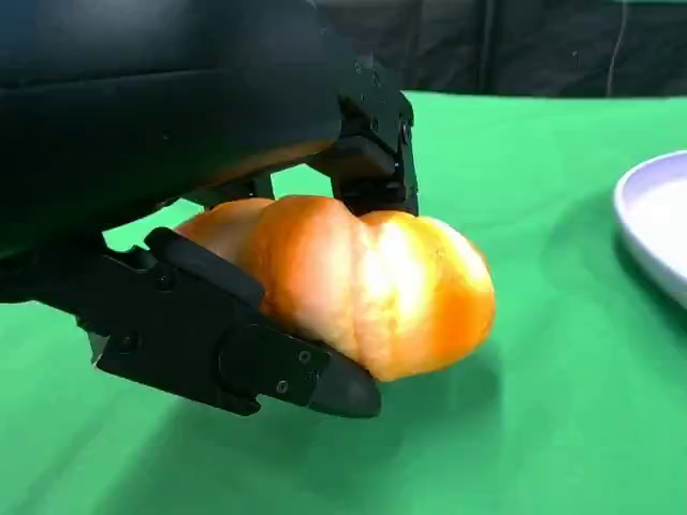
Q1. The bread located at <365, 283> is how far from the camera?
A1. 4.0 in.

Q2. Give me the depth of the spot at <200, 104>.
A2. 2.5 in.

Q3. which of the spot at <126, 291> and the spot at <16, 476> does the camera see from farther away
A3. The spot at <16, 476>.

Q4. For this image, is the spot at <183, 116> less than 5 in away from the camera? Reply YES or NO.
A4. YES.

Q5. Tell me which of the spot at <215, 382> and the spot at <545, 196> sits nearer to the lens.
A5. The spot at <215, 382>.

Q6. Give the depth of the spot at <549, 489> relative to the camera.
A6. 4.6 in.

